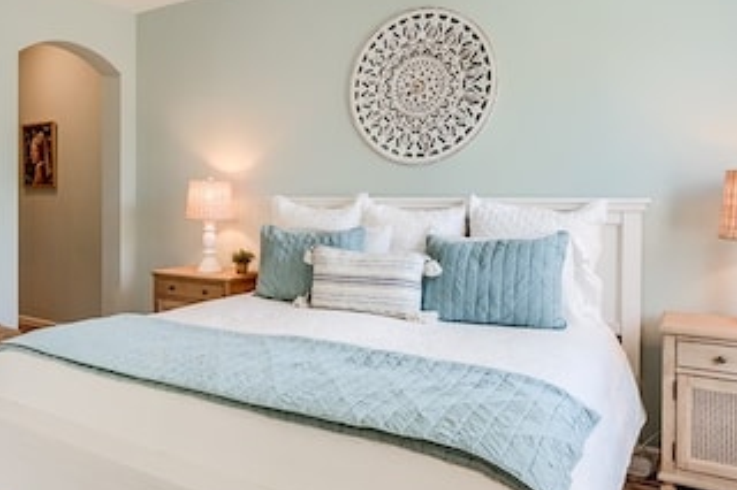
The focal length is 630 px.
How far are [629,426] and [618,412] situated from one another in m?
0.24

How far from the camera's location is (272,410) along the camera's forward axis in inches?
65.7

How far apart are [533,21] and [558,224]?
1.11 m

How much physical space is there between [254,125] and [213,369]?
2682 millimetres

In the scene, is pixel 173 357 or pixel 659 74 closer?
pixel 173 357

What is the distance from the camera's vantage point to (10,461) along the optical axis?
202cm

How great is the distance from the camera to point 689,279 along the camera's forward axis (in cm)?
317

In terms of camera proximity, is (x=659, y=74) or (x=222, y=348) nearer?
(x=222, y=348)

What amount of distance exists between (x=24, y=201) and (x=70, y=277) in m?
0.98

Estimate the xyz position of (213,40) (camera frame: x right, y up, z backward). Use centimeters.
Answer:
(-115, 150, -439)

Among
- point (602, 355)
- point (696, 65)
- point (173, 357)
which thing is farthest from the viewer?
point (696, 65)

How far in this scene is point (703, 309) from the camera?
315 cm

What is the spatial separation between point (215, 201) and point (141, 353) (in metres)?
2.19

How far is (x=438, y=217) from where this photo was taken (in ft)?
10.7

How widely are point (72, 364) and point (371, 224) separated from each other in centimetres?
180

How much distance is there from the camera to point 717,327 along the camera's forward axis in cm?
279

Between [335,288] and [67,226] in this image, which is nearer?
[335,288]

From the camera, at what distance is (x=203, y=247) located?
4.35 m

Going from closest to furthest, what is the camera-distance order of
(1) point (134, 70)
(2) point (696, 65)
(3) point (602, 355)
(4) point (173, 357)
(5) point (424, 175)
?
(4) point (173, 357) → (3) point (602, 355) → (2) point (696, 65) → (5) point (424, 175) → (1) point (134, 70)

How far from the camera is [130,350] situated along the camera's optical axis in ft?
6.82

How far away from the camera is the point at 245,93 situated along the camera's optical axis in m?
4.29

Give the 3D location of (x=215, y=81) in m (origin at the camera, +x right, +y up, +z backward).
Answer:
(-1.13, 1.19, -4.41)

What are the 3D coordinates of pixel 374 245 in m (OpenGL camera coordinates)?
(0.00, 0.01, -3.20)
